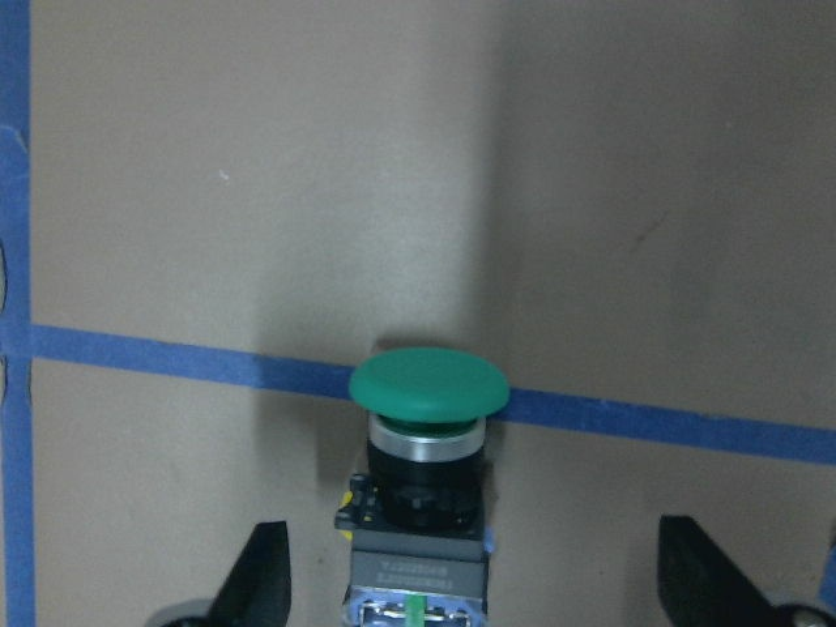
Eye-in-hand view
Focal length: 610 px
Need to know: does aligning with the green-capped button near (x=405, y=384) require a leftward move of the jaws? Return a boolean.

True

